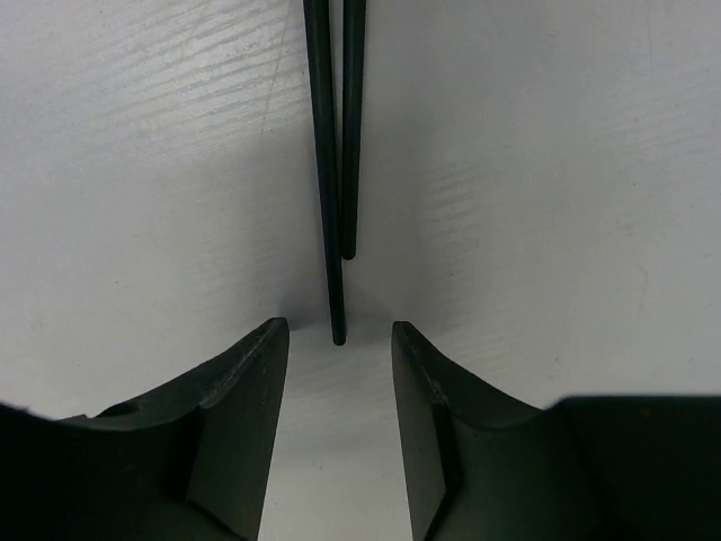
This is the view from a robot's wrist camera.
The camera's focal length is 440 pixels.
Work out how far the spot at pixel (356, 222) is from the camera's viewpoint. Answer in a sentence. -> I'd say 133 mm.
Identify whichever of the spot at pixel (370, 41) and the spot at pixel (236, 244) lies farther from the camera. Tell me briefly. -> Farther: the spot at pixel (236, 244)
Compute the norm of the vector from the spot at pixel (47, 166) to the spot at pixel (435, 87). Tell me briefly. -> Roughly 110 mm.
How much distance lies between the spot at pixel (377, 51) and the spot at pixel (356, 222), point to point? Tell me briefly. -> Around 47 mm.
